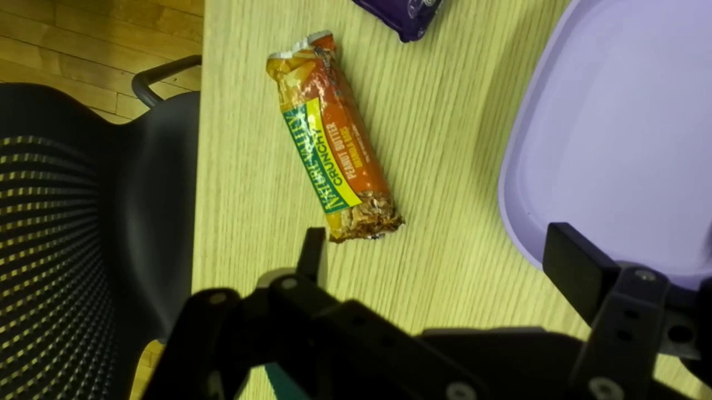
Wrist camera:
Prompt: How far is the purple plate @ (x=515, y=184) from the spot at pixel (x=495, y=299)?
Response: 82 millimeters.

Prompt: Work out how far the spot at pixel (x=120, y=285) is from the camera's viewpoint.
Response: 609 millimeters.

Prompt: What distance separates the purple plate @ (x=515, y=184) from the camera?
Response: 247 millimeters.

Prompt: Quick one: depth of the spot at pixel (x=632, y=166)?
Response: 237 millimeters.

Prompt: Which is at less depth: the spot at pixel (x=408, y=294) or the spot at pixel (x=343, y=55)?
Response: The spot at pixel (x=343, y=55).

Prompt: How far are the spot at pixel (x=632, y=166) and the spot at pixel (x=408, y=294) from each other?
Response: 159 millimeters.

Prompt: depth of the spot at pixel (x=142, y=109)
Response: 1065 millimeters.

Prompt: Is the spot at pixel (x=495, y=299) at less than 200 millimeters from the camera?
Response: No.

